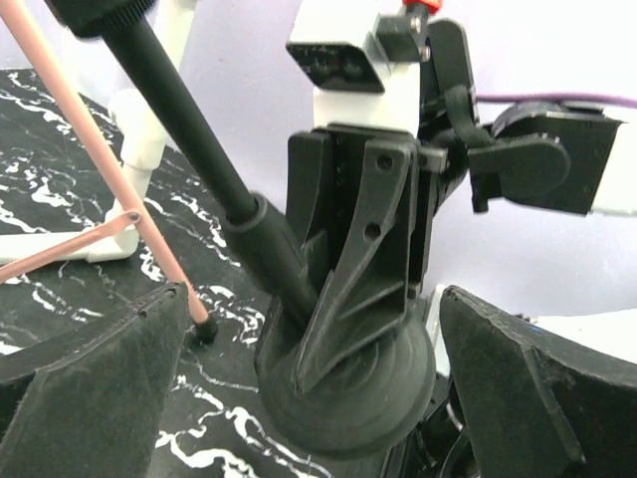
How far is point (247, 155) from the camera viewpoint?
0.679 m

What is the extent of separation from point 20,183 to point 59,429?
0.501 metres

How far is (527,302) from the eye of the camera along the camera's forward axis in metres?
0.621

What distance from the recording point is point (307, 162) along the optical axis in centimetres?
22.2

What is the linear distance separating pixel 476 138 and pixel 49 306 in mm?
364

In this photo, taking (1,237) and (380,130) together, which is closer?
(380,130)

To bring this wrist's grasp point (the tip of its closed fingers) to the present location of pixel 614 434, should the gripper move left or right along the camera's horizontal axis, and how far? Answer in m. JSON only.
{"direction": "right", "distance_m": 0.045}

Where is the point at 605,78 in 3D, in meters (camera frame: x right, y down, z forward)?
(0.321, -0.179, 0.476)

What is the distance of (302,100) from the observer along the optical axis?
0.613m

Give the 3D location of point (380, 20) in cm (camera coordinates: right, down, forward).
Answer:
(2.7, -9.6, 18.8)

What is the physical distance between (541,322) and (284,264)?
0.273m

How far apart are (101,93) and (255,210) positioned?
2.394 ft

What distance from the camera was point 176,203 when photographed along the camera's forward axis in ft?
1.856

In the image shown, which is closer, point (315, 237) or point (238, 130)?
point (315, 237)

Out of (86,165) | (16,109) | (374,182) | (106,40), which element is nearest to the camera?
(106,40)

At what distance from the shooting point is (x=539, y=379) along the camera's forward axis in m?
0.081

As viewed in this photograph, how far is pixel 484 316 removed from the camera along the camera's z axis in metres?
0.110

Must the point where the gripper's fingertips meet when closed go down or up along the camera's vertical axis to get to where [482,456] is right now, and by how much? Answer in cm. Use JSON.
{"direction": "down", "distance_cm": 3.7}

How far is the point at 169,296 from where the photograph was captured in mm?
131

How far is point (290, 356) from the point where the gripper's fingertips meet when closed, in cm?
7.2

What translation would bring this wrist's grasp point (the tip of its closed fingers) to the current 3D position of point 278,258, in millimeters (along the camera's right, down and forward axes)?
(-13, -12, 13)

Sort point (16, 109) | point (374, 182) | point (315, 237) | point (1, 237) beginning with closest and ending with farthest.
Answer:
point (374, 182) → point (315, 237) → point (1, 237) → point (16, 109)

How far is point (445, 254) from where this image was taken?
2.075ft

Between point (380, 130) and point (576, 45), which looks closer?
point (380, 130)

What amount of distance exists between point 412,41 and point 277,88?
46.0 centimetres

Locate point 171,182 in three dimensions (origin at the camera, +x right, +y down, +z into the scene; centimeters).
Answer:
(-20.4, -7.8, 60.0)

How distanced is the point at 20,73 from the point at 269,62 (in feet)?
1.333
